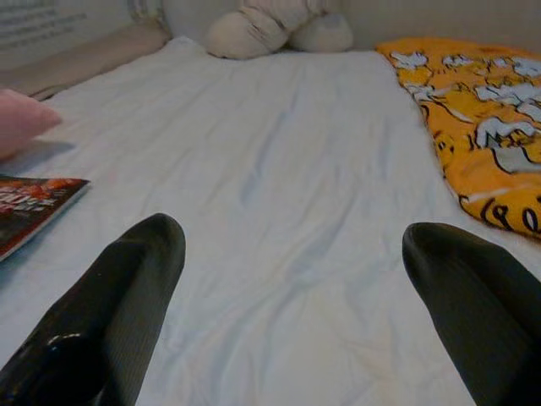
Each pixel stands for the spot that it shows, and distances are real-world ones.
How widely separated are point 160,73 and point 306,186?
0.634 metres

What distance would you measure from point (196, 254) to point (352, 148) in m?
0.314

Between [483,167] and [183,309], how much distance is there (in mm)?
419

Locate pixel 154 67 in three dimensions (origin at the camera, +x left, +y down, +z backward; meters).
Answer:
(0.318, -0.365, -0.935)

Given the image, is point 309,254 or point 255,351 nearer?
point 255,351

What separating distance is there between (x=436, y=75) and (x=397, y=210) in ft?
2.006

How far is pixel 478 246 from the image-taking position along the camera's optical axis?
77mm

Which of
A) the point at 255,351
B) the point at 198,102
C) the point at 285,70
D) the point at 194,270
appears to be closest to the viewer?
the point at 255,351

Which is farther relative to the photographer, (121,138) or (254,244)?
(121,138)

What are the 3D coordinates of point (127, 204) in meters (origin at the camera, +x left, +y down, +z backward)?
(0.174, 0.004, -0.418)

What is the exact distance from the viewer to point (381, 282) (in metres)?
0.321

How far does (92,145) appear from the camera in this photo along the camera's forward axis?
0.551 meters

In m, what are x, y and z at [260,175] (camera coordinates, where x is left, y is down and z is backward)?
(0.014, -0.035, -0.478)

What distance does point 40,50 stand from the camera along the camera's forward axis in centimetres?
79.7

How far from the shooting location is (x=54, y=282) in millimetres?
319

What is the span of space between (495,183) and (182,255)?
447 millimetres

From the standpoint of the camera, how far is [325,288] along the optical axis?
314 mm

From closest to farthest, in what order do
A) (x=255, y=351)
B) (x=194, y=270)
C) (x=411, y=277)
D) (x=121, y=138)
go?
(x=411, y=277)
(x=255, y=351)
(x=194, y=270)
(x=121, y=138)

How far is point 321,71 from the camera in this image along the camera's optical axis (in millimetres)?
900

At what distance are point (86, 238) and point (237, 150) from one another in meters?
0.253

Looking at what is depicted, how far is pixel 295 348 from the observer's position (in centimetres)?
26.7

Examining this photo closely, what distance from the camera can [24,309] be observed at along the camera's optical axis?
0.968 ft

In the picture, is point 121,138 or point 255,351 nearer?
point 255,351
